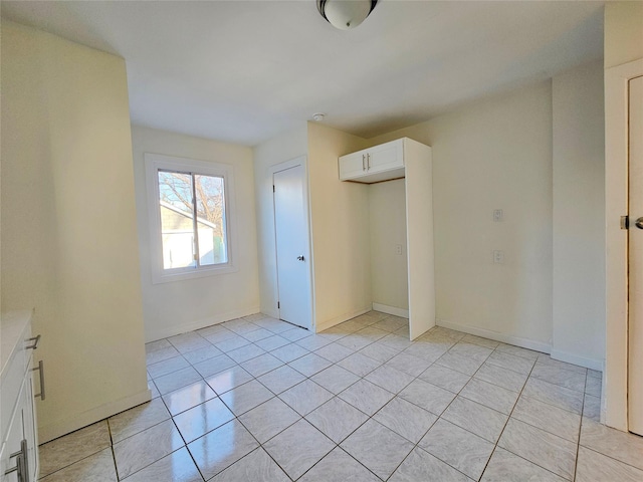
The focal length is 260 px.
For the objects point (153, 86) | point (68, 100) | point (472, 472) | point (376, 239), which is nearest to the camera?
point (472, 472)

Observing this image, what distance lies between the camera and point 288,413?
5.89ft

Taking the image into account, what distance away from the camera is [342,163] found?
3336 mm

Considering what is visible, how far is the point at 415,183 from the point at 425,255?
826 mm

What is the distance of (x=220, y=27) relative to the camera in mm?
1571

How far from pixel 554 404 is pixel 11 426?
9.26 feet

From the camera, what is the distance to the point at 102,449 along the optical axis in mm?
1542

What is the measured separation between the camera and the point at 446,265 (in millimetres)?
3057

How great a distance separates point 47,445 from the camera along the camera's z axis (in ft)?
5.14

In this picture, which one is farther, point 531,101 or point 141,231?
point 141,231

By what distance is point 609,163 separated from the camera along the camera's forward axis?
4.98ft

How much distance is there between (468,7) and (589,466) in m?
2.53

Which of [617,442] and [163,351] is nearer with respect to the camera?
[617,442]

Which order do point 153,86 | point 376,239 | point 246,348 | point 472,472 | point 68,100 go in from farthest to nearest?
point 376,239 > point 246,348 > point 153,86 > point 68,100 > point 472,472

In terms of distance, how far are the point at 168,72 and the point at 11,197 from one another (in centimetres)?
130

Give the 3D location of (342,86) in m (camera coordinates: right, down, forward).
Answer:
(0.18, -1.35, 2.30)

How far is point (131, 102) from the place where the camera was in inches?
95.7

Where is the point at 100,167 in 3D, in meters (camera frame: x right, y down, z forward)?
(-1.48, -0.50, 1.77)

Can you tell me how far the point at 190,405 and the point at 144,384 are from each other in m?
0.38

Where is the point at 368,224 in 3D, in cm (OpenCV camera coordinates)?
(68, -24, 383)

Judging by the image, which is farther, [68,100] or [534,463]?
[68,100]

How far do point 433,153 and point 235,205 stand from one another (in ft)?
8.73

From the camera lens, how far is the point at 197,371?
7.81 feet
